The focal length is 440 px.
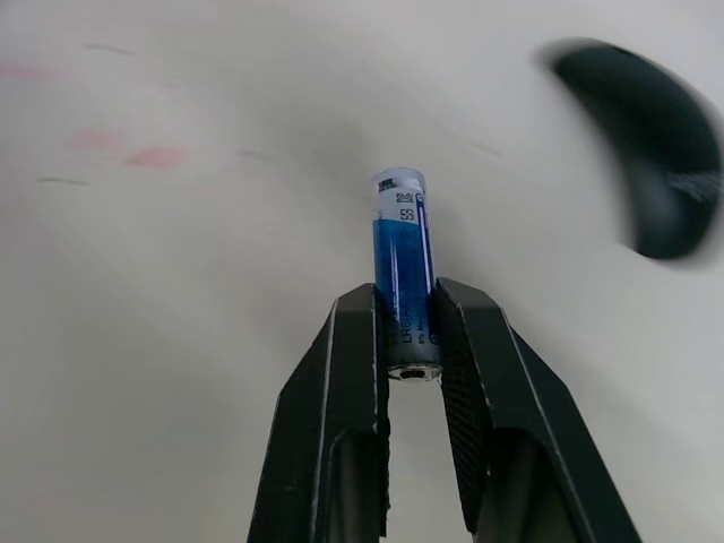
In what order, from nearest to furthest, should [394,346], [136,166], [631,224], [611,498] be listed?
[611,498] < [394,346] < [136,166] < [631,224]

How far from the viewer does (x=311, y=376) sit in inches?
2.62

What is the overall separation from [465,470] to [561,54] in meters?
0.21

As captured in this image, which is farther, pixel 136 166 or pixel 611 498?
pixel 136 166

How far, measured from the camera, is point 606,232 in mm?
172

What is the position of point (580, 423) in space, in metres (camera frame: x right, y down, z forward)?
(0.030, 0.022, 0.061)

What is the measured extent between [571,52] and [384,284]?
0.598 ft

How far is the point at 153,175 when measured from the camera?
5.57 inches

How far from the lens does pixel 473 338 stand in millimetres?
70

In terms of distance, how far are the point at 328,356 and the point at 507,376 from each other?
0.03 m

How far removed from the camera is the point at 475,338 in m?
0.07

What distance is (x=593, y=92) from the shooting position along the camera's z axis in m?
0.20

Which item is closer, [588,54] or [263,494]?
[263,494]

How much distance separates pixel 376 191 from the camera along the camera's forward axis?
113mm

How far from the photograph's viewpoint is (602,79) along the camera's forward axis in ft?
0.68

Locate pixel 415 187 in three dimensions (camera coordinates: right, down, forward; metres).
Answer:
(0.013, -0.019, 0.111)

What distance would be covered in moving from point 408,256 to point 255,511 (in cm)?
6.0

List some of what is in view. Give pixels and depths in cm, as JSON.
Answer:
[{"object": "blue-and-white battery", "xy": [404, 266], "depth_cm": 9.7}]
